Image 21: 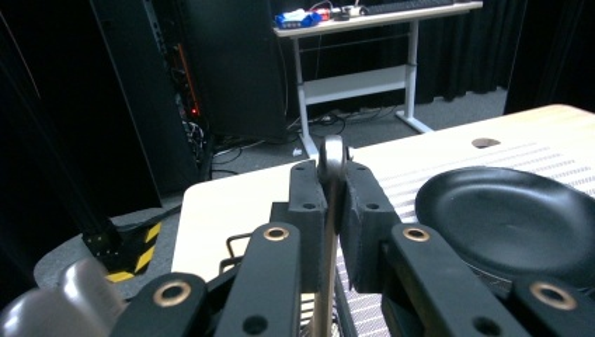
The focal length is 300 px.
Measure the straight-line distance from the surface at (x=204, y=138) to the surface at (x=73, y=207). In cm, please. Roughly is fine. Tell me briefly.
roughly 81 centimeters

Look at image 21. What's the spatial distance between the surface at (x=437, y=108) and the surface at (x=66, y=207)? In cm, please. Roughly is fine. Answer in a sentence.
It's about 228 centimeters.

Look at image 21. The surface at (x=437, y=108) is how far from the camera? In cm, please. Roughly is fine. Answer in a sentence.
It's about 224 centimeters away.

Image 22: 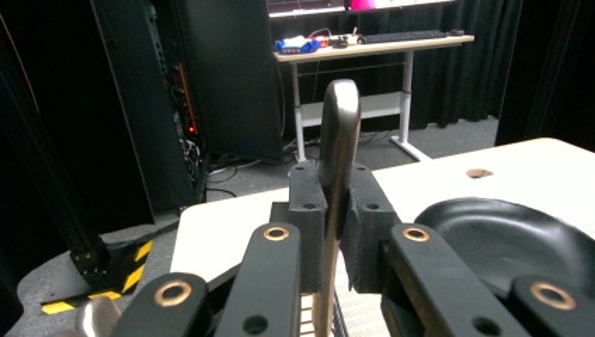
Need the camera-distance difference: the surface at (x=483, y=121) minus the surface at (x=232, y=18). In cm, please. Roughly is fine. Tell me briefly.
89 centimeters, approximately.

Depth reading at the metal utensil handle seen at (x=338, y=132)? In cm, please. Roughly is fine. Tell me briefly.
Maybe 8 centimeters.

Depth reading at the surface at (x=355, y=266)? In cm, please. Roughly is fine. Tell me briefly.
Maybe 8 centimeters.

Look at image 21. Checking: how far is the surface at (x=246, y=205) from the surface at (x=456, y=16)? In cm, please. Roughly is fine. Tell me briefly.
Estimated: 225 centimeters.

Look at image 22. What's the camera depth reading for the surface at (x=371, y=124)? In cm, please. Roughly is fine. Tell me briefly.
Depth: 233 centimeters.

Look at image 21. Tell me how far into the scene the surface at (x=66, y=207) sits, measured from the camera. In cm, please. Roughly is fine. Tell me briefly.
About 115 centimeters from the camera.

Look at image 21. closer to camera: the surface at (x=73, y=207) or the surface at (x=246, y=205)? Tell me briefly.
Should be the surface at (x=246, y=205).

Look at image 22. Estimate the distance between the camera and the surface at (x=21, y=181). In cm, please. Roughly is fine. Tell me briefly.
106 centimeters or so.

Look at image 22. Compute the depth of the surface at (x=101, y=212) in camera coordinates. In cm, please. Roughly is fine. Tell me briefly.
Roughly 126 centimeters from the viewpoint.

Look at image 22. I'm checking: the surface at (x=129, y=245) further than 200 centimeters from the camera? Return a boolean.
false

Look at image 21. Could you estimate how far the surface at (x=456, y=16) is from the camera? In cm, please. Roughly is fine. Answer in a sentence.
The surface at (x=456, y=16) sits about 206 centimeters away.

